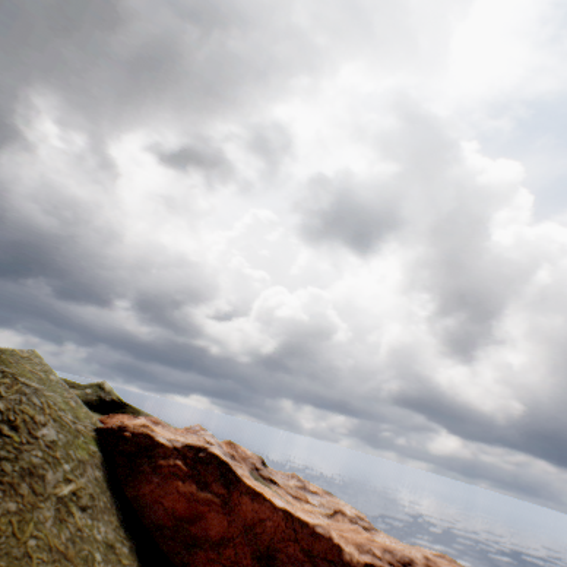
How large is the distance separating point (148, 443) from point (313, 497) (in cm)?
2794

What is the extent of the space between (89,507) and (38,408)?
8.07 meters

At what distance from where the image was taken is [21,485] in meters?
29.4

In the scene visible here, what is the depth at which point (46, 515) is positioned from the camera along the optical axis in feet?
95.5

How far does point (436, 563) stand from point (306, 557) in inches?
758

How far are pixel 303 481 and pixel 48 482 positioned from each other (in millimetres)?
36716

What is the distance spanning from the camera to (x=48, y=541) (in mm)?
27722

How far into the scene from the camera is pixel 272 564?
37040 mm

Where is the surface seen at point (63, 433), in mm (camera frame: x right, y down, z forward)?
(-15991, 10846, 35416)

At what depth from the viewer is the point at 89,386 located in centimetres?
6053

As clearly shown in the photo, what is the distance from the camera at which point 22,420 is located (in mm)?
33406

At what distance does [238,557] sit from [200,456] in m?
7.82

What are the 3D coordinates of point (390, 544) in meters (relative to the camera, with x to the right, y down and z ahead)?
(11.96, 28.60, 53.05)

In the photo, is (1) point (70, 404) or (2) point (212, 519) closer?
(2) point (212, 519)

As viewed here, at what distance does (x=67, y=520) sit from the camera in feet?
98.8

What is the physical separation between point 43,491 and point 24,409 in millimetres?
6473

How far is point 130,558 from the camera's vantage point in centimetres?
3180

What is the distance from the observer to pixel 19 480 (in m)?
29.6

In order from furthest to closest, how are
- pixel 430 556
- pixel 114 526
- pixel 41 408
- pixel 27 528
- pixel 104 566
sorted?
pixel 430 556
pixel 41 408
pixel 114 526
pixel 104 566
pixel 27 528

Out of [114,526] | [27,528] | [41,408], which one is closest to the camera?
[27,528]

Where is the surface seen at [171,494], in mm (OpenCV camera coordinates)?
(-8454, 16032, 37074)

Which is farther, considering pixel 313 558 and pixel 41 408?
pixel 313 558
